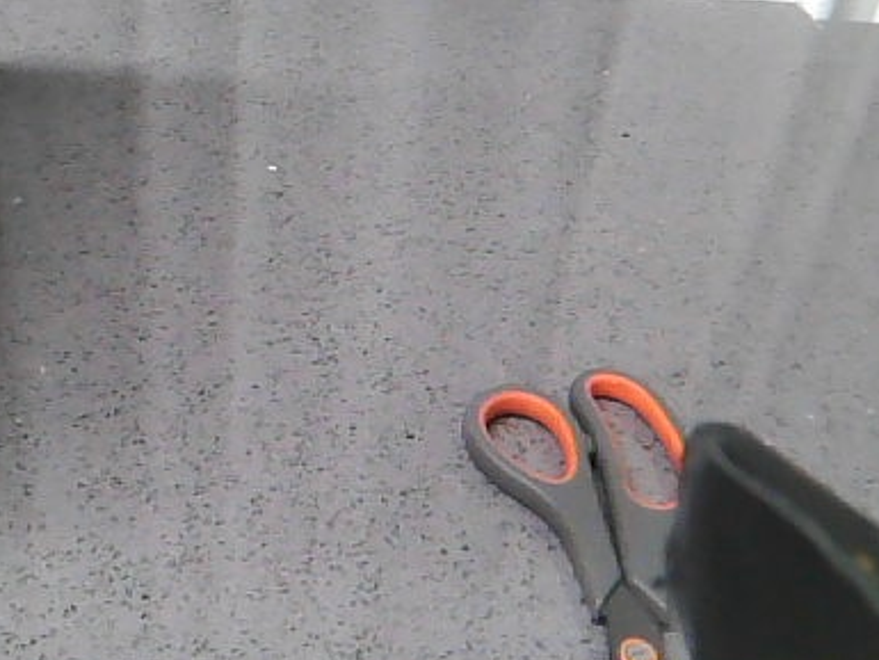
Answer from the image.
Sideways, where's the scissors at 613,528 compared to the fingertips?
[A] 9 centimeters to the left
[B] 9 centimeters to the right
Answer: B
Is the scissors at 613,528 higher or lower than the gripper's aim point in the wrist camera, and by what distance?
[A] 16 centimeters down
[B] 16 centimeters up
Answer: A
